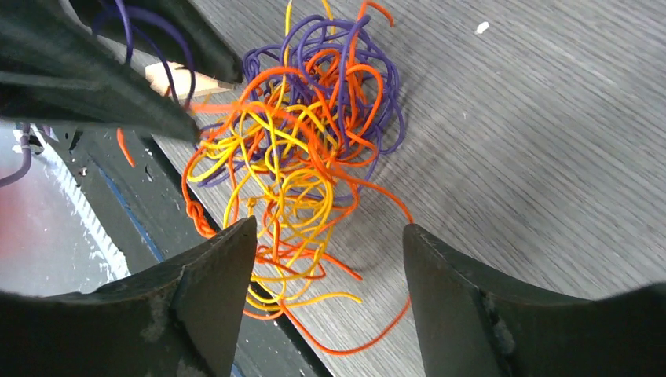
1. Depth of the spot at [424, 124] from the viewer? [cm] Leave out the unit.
16.1
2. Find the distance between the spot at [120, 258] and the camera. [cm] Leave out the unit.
30.6
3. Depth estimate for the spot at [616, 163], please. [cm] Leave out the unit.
12.7
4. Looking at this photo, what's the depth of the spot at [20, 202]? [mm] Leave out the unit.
412
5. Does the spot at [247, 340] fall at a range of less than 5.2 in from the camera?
nope
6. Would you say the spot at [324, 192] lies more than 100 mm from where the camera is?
yep
